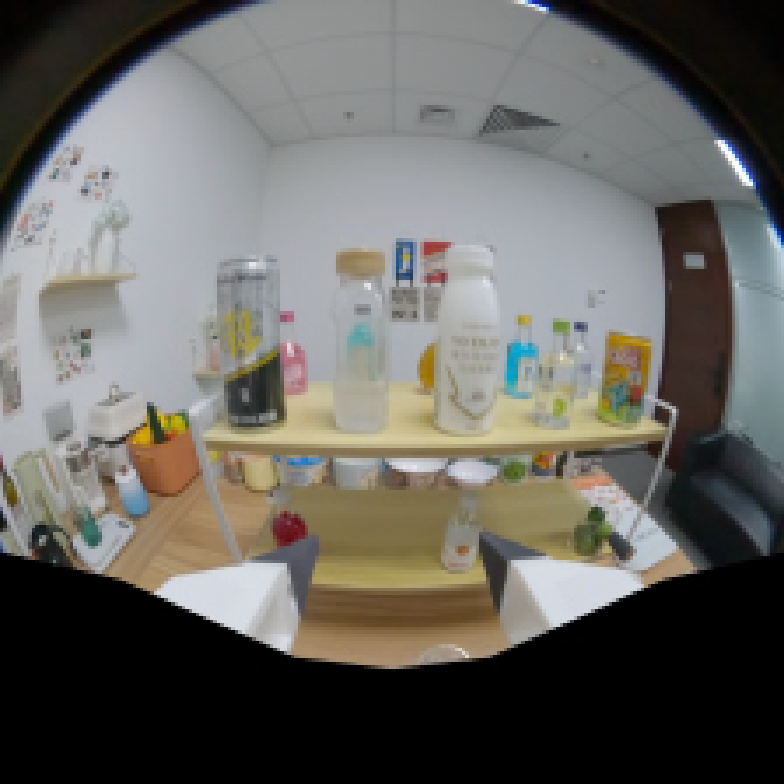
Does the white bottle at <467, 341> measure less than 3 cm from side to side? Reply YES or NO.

NO.

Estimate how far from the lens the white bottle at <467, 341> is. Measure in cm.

Maybe 22.0 cm.

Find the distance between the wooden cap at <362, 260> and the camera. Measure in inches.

Roughly 8.4 in.

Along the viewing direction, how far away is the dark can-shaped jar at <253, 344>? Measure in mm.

Roughly 220 mm.

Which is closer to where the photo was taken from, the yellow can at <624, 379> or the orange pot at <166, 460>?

It looks like the yellow can is nearer.

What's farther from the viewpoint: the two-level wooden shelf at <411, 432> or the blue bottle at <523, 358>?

That's the blue bottle.

